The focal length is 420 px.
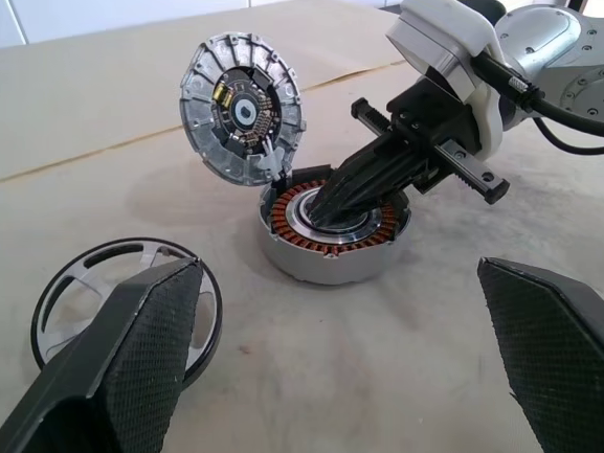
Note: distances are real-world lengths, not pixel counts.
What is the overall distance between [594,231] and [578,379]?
0.879 ft

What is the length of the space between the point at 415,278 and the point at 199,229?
5.67 inches

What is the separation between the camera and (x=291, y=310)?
0.736 ft

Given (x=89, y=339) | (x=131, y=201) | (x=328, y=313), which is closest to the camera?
(x=89, y=339)

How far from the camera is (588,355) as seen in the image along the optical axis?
0.06 m

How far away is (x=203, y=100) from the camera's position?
237mm

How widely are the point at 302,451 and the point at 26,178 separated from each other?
0.975 ft

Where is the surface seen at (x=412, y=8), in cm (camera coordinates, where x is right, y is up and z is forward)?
(5.0, 9.9, 18.5)

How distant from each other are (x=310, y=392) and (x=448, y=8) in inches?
7.19

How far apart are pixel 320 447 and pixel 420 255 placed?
0.441ft

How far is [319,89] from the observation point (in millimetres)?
457

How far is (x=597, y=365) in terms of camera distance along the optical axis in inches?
2.38

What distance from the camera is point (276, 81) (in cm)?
27.1

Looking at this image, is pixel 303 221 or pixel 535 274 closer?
pixel 535 274

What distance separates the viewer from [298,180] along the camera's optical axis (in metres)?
0.28

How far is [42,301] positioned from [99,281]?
0.083 ft

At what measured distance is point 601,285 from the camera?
0.24 meters

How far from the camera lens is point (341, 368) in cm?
19.7

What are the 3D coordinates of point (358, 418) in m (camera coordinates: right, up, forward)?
(0.025, -0.086, 0.178)

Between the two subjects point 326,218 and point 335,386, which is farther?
point 326,218

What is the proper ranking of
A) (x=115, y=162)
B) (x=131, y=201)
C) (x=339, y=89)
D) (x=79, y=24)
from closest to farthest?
(x=131, y=201)
(x=115, y=162)
(x=339, y=89)
(x=79, y=24)

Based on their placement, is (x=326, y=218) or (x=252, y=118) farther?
(x=252, y=118)

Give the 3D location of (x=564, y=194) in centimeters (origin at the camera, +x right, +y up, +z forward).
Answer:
(20.5, 2.5, 31.4)
